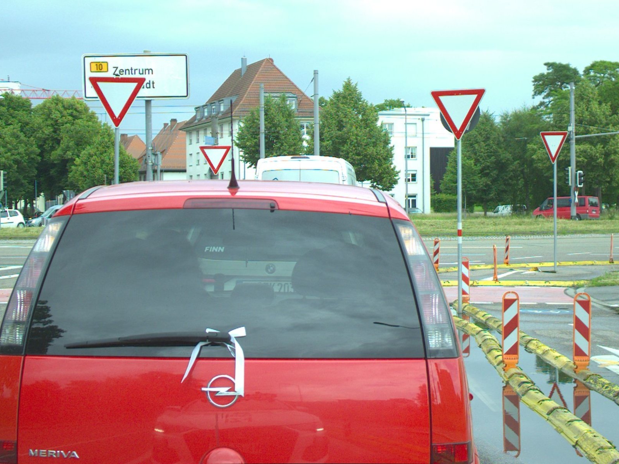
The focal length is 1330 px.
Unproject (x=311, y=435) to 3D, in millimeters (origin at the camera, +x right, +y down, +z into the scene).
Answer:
(6, 603, 3947)

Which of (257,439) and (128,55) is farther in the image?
(128,55)

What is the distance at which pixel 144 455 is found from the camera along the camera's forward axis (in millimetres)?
3916

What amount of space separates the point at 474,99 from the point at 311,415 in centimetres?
1554

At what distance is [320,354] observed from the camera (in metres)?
4.00

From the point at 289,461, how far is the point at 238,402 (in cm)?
23

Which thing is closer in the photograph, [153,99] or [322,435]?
[322,435]

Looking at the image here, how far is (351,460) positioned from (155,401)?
605 millimetres

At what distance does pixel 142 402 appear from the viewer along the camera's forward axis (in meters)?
3.95

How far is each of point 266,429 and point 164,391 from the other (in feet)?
1.05

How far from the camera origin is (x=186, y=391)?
3919mm

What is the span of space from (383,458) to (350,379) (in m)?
0.25

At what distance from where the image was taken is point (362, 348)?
3936 millimetres

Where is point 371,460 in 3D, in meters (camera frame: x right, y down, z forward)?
(0.19, 0.68, 3.95)

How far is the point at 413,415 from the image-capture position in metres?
3.98

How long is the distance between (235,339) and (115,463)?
1.70 feet

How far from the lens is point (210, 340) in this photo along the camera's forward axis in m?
3.96

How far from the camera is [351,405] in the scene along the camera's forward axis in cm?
396

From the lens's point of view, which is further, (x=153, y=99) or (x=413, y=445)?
(x=153, y=99)

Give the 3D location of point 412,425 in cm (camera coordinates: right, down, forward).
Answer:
(31, 58, 398)

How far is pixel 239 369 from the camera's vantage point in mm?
3855
